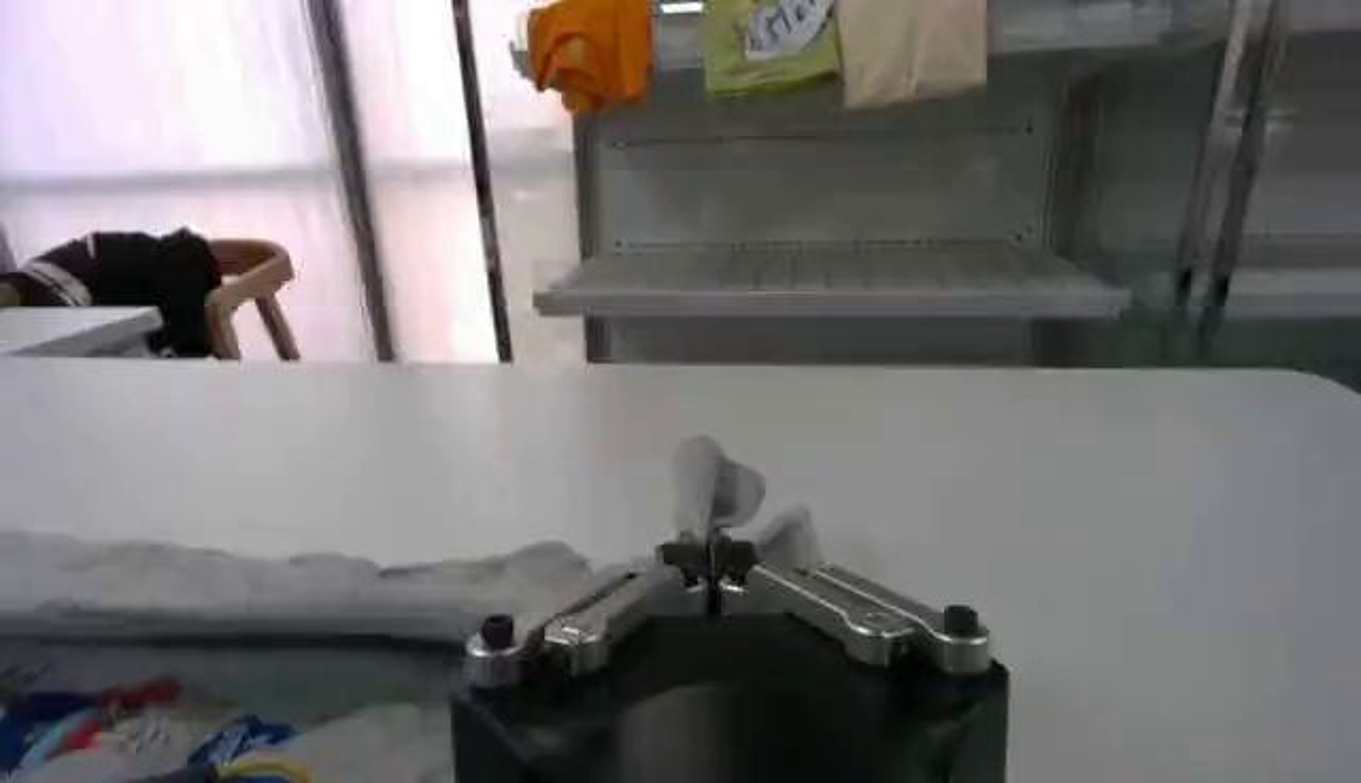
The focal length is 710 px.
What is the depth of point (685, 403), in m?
0.505
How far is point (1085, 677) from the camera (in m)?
0.245
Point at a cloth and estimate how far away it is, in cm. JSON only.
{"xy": [915, 41], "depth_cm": 93.5}
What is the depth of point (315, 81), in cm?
172.6
